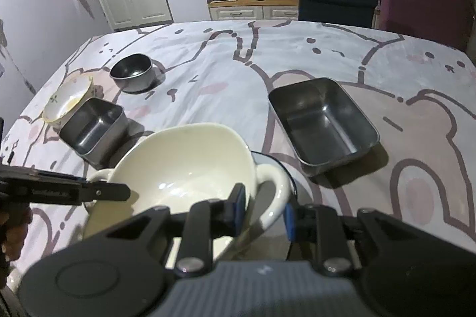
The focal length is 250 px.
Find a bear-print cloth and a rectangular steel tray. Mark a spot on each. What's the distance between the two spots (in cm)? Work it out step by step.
Bear-print cloth: at (431, 143), depth: about 30.3 cm
Rectangular steel tray: at (322, 124), depth: about 34.4 cm
Gap across the image: about 16.5 cm
Depth gap = 34.4 - 30.3 = 4.1 cm
Straight-line distance = sqrt(gap across the image^2 + depth gap^2) = sqrt(16.5^2 + 4.1^2) = 17.0 cm
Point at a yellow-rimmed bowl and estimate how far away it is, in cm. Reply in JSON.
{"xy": [68, 97], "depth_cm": 44.8}
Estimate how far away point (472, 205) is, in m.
0.234
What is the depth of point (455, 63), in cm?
42.3
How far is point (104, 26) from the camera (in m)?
1.039
